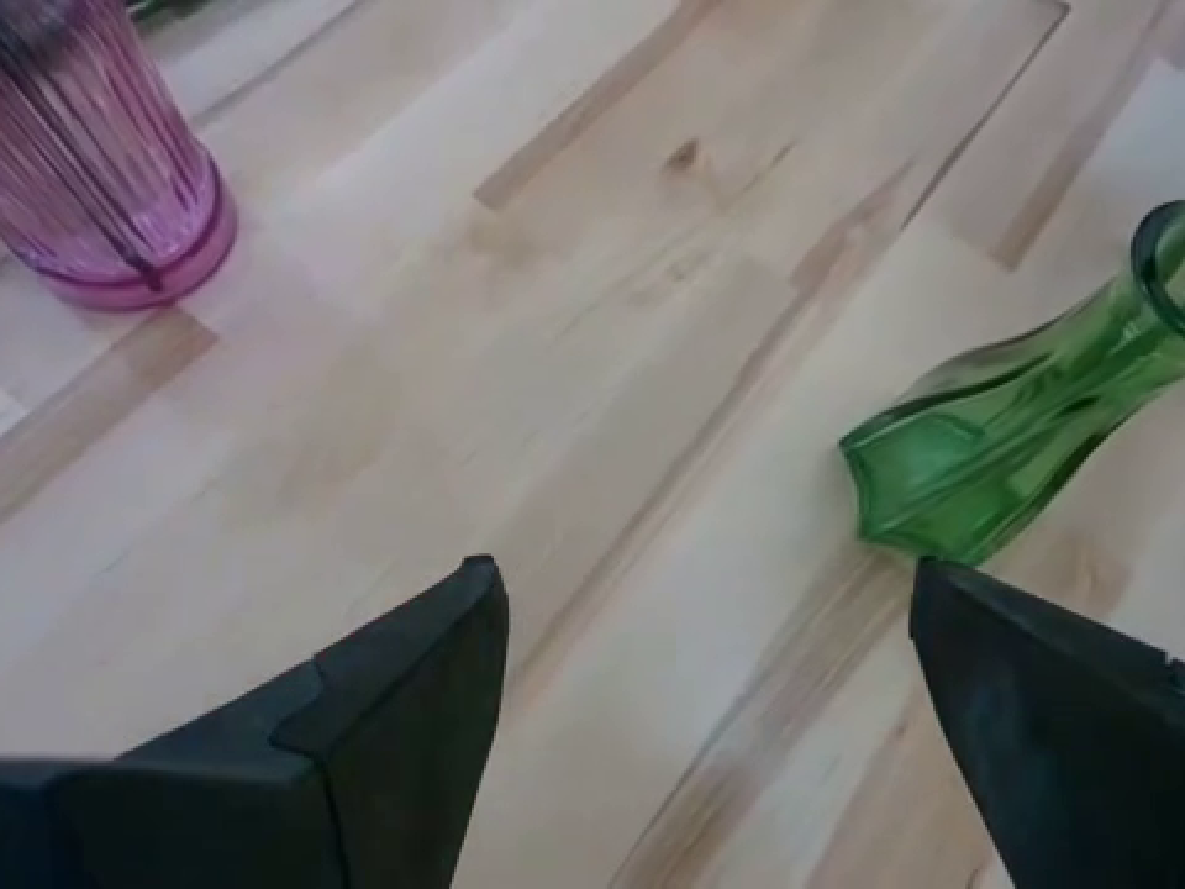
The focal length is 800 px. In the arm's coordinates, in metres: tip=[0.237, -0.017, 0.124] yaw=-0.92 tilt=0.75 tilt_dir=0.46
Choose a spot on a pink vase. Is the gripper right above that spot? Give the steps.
Pink vase: at (20, 87)
Spot straight below the gripper: (600, 689)
Gap right in the picture ≈ -0.149 m
Gap up in the picture ≈ 0.126 m
Picture right, in the arm's axes = (cos(yaw), sin(yaw)) = (cos(-0.92), sin(-0.92)) = (0.606, -0.796)
Picture up, in the arm's axes = (-sin(yaw), cos(yaw)) = (0.796, 0.606)
Move = gap right · picture right + gap up · picture up = -0.149 · (0.606, -0.796) + 0.126 · (0.796, 0.606) = (0.010, 0.195) m
New position = tip + move = (0.237, -0.017) + (0.010, 0.195) = (0.247, 0.178) m
Length of the move = √(0.010² + 0.195²) = 0.195 m
Lined up (within 0.02 m)? 0.195 ≥ 0.02, so no
